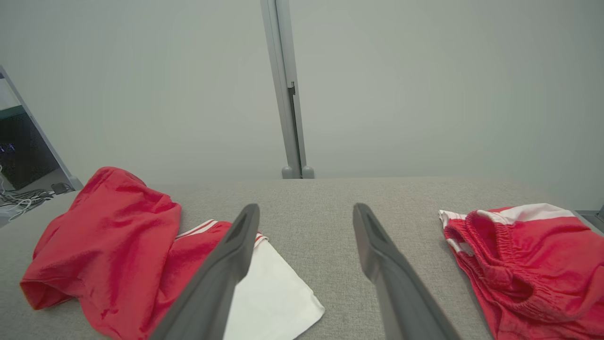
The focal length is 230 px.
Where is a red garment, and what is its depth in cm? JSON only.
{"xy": [112, 260], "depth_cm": 23.8}
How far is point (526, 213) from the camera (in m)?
0.245
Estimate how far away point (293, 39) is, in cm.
59.7
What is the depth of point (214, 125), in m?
0.762
